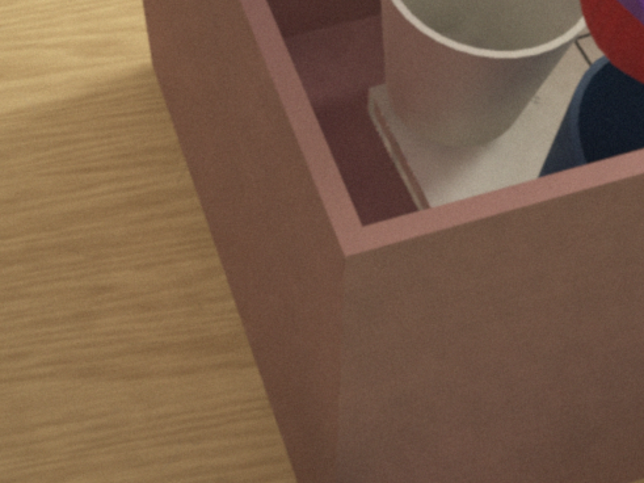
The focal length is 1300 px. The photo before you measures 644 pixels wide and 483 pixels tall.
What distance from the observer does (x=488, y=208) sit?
11.73 inches

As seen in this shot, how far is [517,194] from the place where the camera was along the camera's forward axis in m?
0.300

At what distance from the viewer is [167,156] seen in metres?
0.579

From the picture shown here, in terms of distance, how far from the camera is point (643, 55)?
374 mm

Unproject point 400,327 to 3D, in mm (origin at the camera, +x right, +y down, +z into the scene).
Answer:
(20, 22, 328)

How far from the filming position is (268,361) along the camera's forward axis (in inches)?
18.97

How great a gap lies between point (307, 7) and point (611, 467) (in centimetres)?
25.6

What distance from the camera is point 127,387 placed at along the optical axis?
20.34 inches

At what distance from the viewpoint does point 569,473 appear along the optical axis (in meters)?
0.463

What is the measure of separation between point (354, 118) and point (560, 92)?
9.2cm

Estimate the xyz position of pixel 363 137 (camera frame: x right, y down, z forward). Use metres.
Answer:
(0.019, -0.047, 0.583)

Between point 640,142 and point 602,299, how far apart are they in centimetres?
16.8

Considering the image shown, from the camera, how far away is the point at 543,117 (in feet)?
1.864

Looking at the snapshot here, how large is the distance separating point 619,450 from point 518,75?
0.145 meters

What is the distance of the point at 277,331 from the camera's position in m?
0.434

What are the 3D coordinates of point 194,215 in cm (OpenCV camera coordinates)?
(-5.5, -1.1, 56.2)
